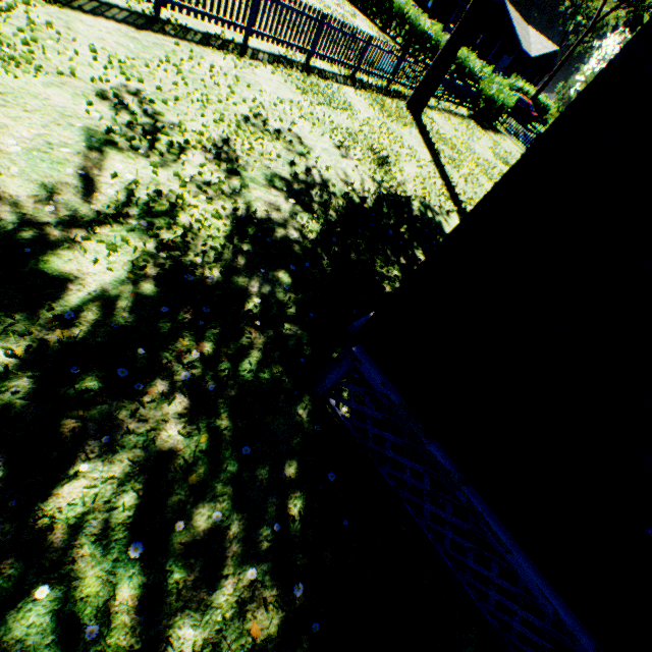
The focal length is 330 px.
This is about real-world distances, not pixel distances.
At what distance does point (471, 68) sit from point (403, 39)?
6107 mm

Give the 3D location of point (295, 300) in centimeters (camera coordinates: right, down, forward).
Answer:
(-41, -36, 448)

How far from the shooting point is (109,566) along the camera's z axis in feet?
7.32

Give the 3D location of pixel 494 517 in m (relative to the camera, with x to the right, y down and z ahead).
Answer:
(1.34, 1.52, 2.59)

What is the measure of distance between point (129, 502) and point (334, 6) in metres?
28.8

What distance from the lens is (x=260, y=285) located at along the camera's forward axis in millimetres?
4336

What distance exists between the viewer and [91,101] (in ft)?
15.8

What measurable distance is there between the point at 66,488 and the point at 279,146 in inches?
264

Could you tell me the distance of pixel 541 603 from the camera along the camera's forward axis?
2.45 m

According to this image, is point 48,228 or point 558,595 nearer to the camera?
point 558,595

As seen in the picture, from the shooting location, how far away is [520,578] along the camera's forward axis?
274 cm

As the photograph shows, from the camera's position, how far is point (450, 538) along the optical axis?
3162 mm

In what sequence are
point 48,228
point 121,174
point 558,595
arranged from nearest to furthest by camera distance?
1. point 558,595
2. point 48,228
3. point 121,174

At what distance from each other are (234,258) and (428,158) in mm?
9610

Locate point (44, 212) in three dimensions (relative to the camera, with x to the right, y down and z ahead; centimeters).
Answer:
(-304, -123, 352)

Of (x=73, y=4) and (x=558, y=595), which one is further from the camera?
(x=73, y=4)

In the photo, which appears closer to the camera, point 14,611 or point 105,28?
point 14,611

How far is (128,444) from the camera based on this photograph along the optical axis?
8.79ft

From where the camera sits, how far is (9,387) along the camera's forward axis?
250cm

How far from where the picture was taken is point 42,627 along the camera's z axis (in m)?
1.96

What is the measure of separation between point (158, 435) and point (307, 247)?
11.5 ft

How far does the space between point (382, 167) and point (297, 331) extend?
21.0 ft

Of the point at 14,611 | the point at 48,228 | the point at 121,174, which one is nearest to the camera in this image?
the point at 14,611
